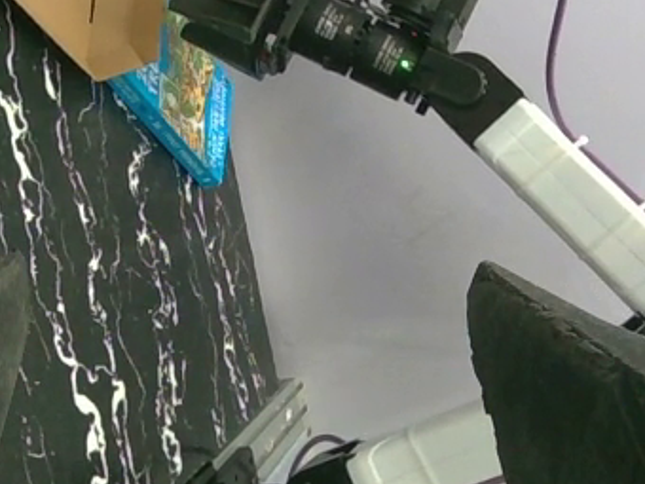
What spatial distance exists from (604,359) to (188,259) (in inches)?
25.09

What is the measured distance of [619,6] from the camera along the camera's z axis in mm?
799

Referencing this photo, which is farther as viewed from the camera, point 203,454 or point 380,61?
point 203,454

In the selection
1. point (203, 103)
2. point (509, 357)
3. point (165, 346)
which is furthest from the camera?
point (203, 103)

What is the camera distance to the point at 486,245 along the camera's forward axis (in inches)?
34.04

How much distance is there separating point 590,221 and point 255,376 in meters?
0.416

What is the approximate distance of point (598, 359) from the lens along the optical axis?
3.80 inches

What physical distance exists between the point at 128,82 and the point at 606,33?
0.512 meters

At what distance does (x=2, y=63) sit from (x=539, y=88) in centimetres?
57.3

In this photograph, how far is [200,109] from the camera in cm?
73.9

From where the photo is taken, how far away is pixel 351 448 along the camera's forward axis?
0.621 meters

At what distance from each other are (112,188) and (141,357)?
13.9cm

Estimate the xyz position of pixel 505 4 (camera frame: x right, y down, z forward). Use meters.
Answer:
(0.203, -0.264, 0.829)

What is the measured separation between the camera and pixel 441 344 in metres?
0.893

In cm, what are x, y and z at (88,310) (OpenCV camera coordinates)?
(-17.3, 5.0, 54.0)

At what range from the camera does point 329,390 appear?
0.937 metres

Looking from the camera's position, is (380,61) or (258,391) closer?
(380,61)

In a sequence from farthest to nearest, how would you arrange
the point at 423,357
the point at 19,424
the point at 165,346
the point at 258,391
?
the point at 423,357 → the point at 258,391 → the point at 165,346 → the point at 19,424

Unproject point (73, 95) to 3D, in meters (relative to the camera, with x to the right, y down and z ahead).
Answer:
(-0.195, -0.114, 0.562)

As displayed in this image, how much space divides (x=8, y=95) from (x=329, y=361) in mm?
555

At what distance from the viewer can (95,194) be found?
1.877 ft

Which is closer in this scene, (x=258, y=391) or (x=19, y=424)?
(x=19, y=424)

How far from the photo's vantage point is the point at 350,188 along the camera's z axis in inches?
35.25
